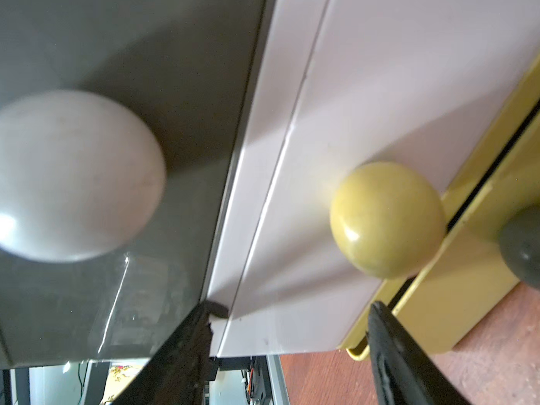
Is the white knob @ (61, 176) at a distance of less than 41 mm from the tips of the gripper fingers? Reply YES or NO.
NO
